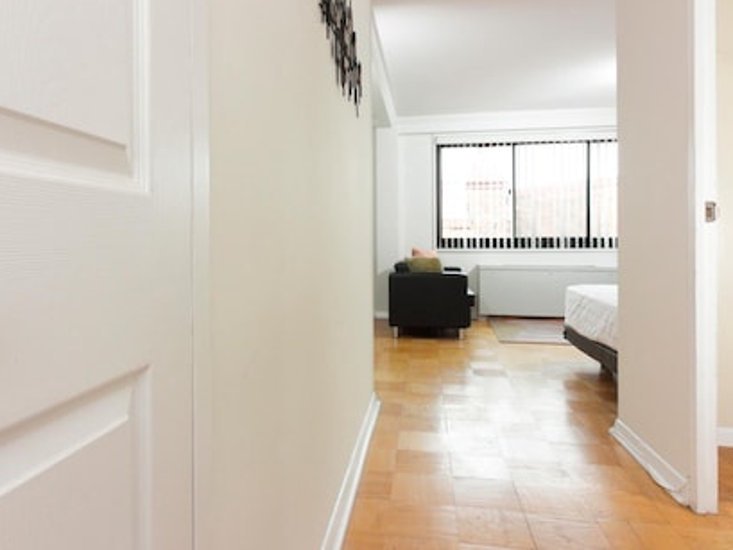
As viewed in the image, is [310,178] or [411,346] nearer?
[310,178]

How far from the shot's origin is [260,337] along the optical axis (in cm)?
95

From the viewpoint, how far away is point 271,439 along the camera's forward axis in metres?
1.02

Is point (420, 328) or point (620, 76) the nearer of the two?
point (620, 76)

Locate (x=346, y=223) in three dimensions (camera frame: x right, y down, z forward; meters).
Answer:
(-0.08, -0.20, 2.04)

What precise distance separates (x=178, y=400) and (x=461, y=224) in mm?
6905

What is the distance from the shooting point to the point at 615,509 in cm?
201

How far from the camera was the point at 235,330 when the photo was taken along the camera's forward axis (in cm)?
82

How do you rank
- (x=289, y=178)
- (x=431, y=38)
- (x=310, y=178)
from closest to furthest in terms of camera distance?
(x=289, y=178)
(x=310, y=178)
(x=431, y=38)

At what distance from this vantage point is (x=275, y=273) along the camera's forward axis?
104 centimetres

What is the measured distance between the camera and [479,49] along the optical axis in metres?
4.49

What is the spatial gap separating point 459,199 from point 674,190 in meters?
5.25

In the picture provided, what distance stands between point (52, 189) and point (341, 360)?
1545 mm

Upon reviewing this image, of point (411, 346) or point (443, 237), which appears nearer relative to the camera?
point (411, 346)

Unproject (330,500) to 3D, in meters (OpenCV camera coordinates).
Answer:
(-0.11, 0.68, 1.65)

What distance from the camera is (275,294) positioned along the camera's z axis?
1041 mm

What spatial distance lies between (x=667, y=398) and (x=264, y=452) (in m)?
1.83

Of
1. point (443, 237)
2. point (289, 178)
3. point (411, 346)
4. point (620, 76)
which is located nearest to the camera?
point (289, 178)

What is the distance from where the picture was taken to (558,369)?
411 cm

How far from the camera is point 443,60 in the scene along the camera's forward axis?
473 cm

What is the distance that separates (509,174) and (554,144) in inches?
27.6

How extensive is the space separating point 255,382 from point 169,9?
602 millimetres

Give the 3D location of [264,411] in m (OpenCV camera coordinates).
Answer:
(-0.19, 0.25, 0.97)
